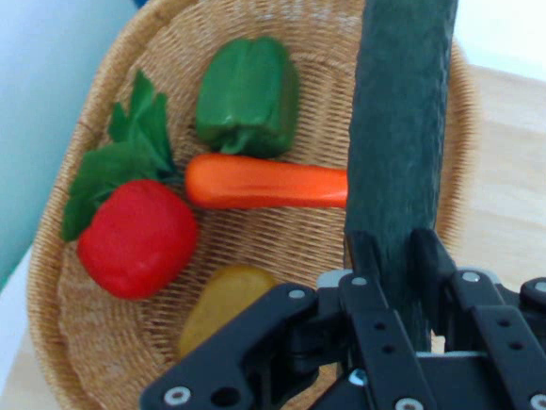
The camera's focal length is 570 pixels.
To pick up the red fruit, how wide is it across? Answer in metres.
~0.068m.
Determine whether the cucumber or the red fruit is closer to the camera.
The cucumber.
How far is the basket from me, looking through this camera? Answer in metres.
~0.391m.
What's the 3D distance the basket at x=85, y=351 to the cucumber at x=400, y=134? Answer in metres.
~0.298m.
